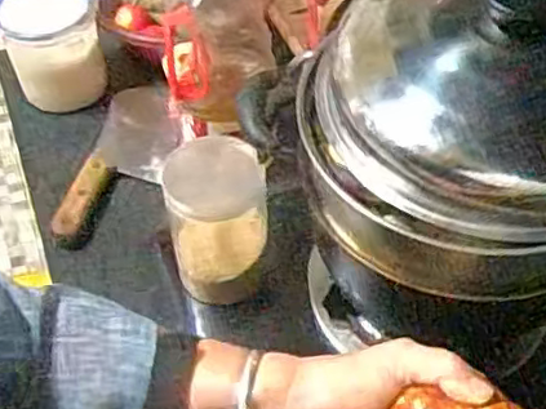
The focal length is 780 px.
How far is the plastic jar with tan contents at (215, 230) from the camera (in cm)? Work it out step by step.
Opposite edges: (205, 135), (237, 303)
Real span ≈ 14.8 cm
Span in the image = √((237 − 205)² + (303 − 135)²) = 171 px
Distance from the camera = focal length × real span ÷ span in the image = 780 × 14.8 ÷ 171 = 67.5 cm
